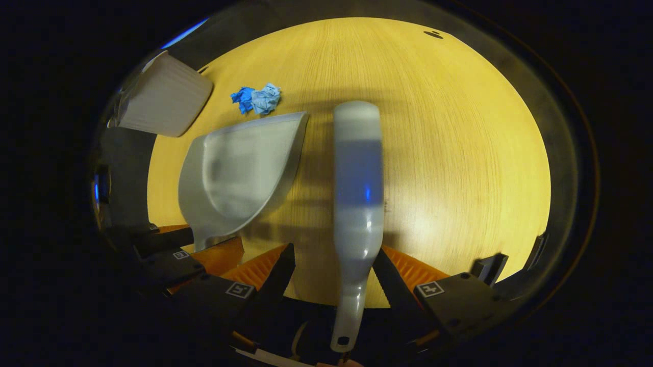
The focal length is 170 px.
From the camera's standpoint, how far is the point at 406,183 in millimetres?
154

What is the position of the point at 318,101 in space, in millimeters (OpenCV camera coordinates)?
(-5, -136, 175)

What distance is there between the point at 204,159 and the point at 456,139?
353 mm

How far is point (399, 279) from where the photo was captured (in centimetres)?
8.3

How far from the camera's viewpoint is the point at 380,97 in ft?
0.509

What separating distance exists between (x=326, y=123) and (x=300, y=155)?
0.172 ft

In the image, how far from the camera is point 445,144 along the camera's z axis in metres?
0.139

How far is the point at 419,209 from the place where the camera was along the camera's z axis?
0.499ft

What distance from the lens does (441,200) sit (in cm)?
14.5

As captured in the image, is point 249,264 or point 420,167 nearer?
point 249,264

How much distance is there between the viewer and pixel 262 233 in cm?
20.2

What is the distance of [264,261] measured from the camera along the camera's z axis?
0.109 m

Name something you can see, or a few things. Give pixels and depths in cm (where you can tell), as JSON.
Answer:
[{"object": "paper balls", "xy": [258, 99], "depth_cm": 16.7}, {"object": "garbage bin", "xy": [162, 97]}, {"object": "small broom", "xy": [356, 194]}, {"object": "dustpan", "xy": [240, 168], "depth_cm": 20.1}]

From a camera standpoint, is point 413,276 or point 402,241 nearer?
point 413,276

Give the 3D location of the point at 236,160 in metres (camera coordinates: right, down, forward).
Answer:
(-0.116, -0.060, 0.202)

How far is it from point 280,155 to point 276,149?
1.1 cm

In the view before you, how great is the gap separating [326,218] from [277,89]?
0.199m

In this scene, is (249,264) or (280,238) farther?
(280,238)
